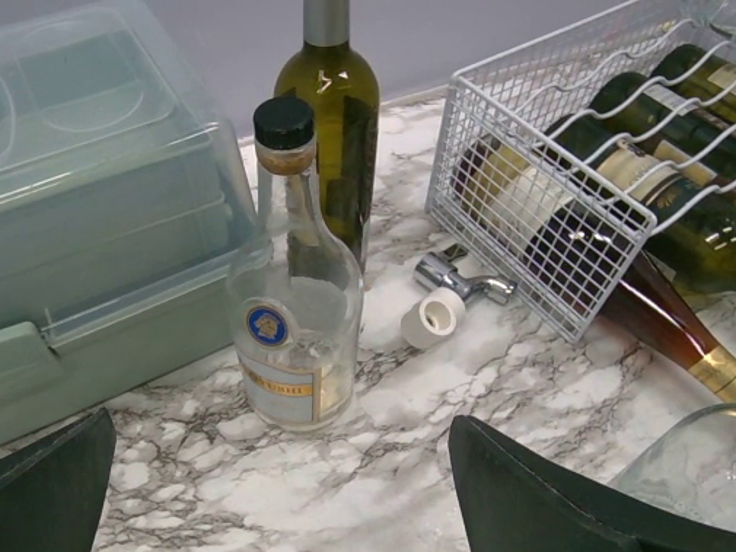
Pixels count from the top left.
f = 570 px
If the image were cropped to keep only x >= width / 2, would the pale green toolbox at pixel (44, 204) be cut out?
yes
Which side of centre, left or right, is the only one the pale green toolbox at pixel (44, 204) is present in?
left
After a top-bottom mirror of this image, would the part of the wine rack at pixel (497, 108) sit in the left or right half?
right
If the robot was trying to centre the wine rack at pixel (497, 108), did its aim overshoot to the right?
no
